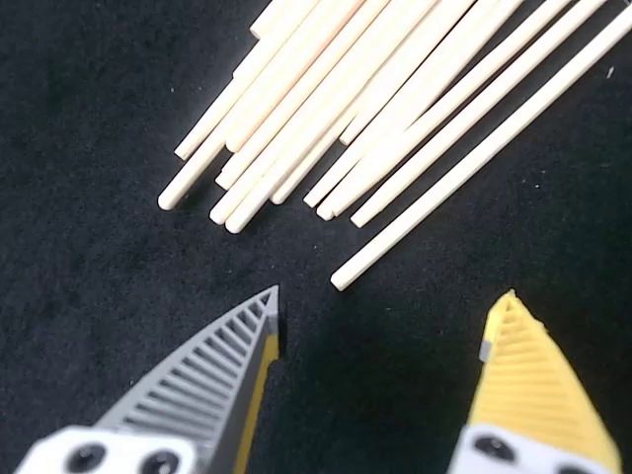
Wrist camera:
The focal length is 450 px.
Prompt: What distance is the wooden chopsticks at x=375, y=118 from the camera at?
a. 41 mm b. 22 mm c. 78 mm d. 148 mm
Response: d.

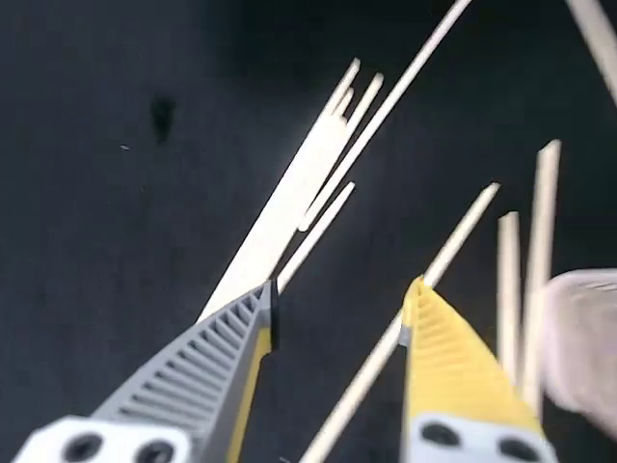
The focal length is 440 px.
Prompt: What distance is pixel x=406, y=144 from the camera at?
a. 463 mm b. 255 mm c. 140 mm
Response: b.

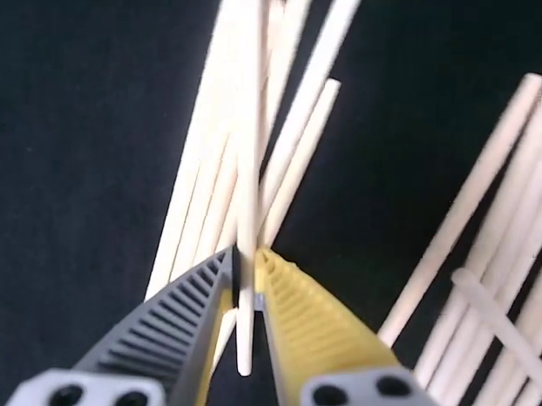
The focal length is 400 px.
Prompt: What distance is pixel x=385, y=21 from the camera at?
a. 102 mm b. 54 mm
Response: a.

